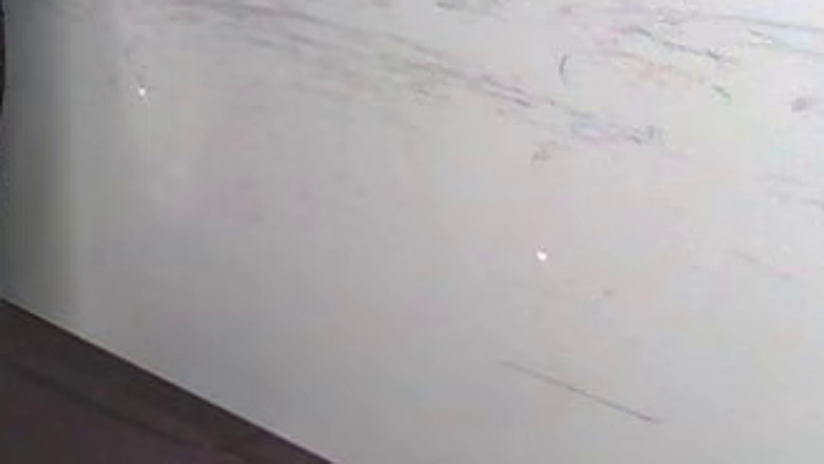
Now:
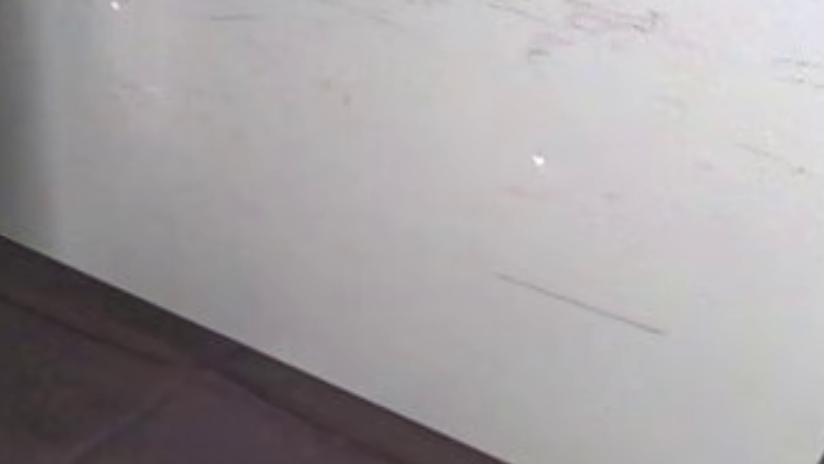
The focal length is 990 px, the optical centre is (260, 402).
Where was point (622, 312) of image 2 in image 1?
[619, 400]
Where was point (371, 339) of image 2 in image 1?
[378, 416]
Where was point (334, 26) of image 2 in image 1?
[350, 123]
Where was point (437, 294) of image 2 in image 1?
[442, 376]
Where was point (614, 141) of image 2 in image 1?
[613, 242]
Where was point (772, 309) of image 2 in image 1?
[761, 404]
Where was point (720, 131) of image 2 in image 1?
[711, 237]
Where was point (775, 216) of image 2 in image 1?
[763, 318]
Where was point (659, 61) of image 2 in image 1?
[656, 170]
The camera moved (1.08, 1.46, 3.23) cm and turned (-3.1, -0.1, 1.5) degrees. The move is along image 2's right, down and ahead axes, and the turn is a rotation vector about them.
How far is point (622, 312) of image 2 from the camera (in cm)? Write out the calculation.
Match in image 1: (619, 400)
Lens distortion: small
Corrected for the turn = (619, 400) rotated by (3.1, 0.1, -1.5) degrees = (621, 337)
Parallax in y = 337 - 312 = 25 px
Pixels from centre = 337 - 402 = -65 px
Depth = (focal length * move down - pixels from centre * move ahead) / parallax = (990 * 1.46 - (-65) * 3.23) / 25 = (1445.4 - (-209.95)) / 25 = 1655.35 / 25 = 66.2 cm
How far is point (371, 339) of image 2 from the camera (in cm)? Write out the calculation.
Match in image 1: (378, 416)
Lens distortion: small
Corrected for the turn = (378, 416) rotated by (3.1, 0.1, -1.5) degrees = (379, 359)
Parallax in y = 359 - 339 = 20 px
Pixels from centre = 359 - 402 = -43 px
Depth = (focal length * move down - pixels from centre * move ahead) / parallax = (990 * 1.46 - (-43) * 3.23) / 20 = (1445.4 - (-138.89)) / 20 = 1584.29 / 20 = 79.2 cm
